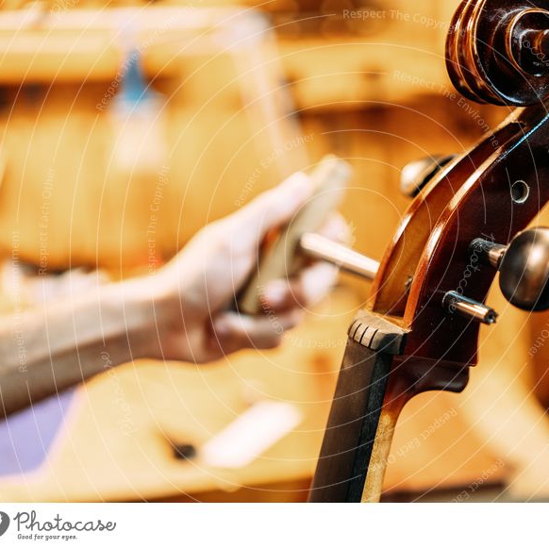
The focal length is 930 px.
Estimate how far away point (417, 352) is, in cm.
37.4
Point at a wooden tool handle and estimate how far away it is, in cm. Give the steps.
Location: (293, 232)
Opposite edges: (242, 311), (344, 162)
Size in pixels = sqrt((344 - 242)^2 + (311 - 162)^2) = 181 px
Real size: about 9.1 cm
Distance from the camera = focal length * real size / size in pixels = 930 * 9.1 / 181 = 46.8 cm
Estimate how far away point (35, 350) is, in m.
0.46
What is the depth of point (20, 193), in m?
0.51
